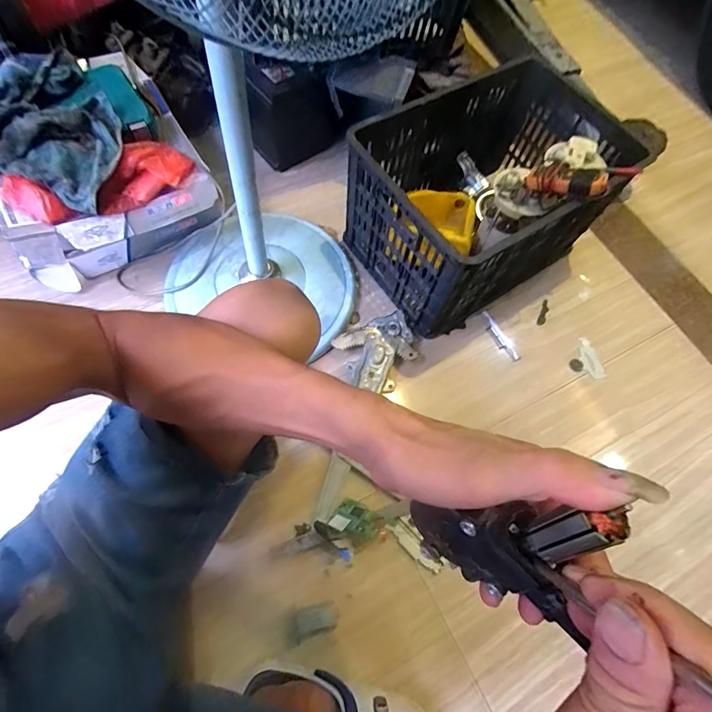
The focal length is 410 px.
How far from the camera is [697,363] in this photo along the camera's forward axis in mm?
885

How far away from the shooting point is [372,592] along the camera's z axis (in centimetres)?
68.4

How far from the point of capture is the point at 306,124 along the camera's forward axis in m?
0.99

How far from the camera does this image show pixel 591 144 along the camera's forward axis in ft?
2.49

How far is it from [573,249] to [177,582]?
1.01m

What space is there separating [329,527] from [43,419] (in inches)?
22.48

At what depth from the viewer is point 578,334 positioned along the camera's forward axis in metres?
0.90

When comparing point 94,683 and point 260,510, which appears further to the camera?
point 260,510

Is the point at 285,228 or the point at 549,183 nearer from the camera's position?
the point at 549,183

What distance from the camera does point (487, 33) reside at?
1439 mm

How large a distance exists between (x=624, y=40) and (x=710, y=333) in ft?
3.48

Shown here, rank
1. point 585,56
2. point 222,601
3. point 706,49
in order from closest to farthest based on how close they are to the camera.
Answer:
1. point 222,601
2. point 706,49
3. point 585,56

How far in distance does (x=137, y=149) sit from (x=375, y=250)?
0.48m

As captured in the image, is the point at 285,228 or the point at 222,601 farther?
the point at 285,228

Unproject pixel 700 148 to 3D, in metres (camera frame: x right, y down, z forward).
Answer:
(0.972, -0.585, 1.153)

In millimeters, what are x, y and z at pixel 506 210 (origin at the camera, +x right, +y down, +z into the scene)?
(279, -270, 759)

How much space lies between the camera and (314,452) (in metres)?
0.75

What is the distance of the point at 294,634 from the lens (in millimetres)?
644

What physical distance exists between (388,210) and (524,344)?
41.4 centimetres

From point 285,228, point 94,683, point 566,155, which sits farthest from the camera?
point 285,228

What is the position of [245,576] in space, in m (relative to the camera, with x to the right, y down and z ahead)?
(-0.178, 0.357, 0.661)

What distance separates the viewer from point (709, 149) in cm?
115.4

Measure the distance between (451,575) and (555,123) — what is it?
92.9 cm
